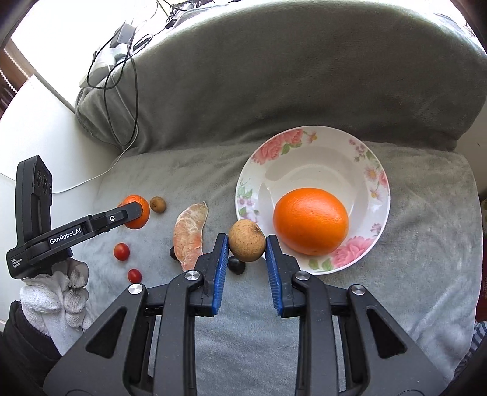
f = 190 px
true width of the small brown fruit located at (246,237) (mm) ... 23
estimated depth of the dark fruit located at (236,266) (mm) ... 202
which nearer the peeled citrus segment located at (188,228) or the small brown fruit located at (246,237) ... small brown fruit
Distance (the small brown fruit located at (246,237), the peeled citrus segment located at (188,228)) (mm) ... 143
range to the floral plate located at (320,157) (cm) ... 22.8
